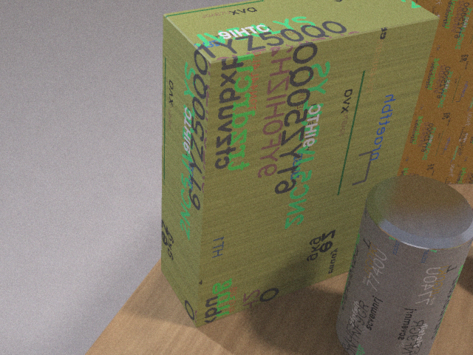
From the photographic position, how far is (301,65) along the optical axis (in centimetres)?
38.3

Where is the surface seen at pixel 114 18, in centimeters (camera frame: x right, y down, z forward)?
(-43.7, -57.2, 247.8)

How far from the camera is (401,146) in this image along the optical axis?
47.2cm

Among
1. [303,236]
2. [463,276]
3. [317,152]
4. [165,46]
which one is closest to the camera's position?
[165,46]

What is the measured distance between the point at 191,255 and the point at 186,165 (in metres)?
0.07

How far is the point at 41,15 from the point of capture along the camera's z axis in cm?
245.0

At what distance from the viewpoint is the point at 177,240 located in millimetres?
469

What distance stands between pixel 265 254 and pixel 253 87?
0.14m

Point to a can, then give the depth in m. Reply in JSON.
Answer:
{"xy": [403, 266], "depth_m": 0.398}

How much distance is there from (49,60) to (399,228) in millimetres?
1984

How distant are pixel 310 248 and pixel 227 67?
17.9 centimetres

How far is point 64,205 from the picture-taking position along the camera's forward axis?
166.5 centimetres

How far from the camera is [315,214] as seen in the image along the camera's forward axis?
1.541 feet

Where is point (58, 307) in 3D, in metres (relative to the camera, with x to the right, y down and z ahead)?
(-0.365, 0.266, 1.416)

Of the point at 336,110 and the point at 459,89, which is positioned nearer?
the point at 336,110

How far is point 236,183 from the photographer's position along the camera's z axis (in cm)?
41.3

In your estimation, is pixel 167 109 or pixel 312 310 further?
pixel 312 310

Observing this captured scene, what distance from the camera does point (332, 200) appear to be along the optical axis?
0.47m
